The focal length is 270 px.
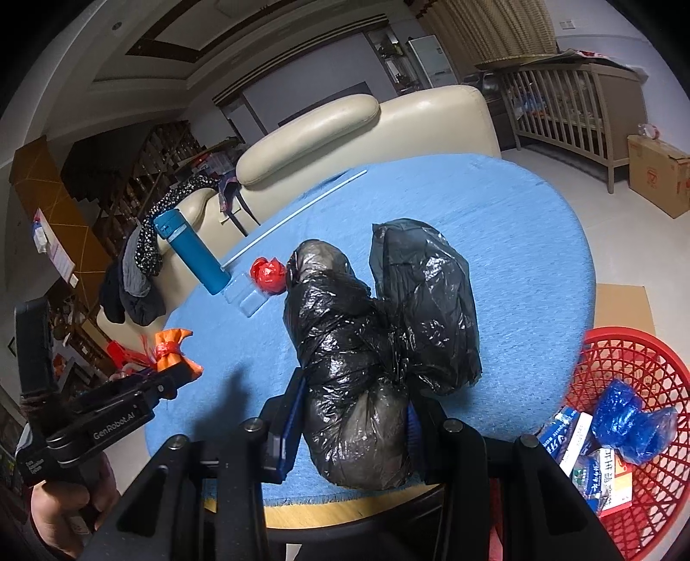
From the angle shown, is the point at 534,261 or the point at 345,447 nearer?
the point at 345,447

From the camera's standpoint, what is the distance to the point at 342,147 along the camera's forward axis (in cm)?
73.1

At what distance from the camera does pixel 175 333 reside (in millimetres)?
213

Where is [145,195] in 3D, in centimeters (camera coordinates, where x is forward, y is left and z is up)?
(248.0, 264.1, 140.6)

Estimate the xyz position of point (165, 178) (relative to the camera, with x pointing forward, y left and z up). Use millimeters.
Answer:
(2848, 2651, 1816)

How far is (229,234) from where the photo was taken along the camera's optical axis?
3.022 ft

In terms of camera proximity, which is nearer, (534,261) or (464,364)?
(464,364)

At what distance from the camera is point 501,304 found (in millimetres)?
204

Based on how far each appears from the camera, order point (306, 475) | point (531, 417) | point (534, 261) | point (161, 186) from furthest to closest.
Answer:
point (161, 186)
point (534, 261)
point (306, 475)
point (531, 417)

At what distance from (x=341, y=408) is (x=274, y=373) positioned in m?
0.201

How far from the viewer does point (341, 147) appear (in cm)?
73.2

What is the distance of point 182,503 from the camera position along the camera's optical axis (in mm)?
42

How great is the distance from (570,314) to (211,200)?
1123mm

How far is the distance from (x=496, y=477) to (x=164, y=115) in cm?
524.7

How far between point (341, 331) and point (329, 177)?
0.812 m

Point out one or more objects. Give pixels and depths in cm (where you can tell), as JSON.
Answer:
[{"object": "red mesh basket", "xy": [638, 375]}, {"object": "black trash bag", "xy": [371, 345], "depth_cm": 10.2}]

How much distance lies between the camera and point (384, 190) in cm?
53.4

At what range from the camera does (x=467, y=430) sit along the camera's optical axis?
0.070 meters
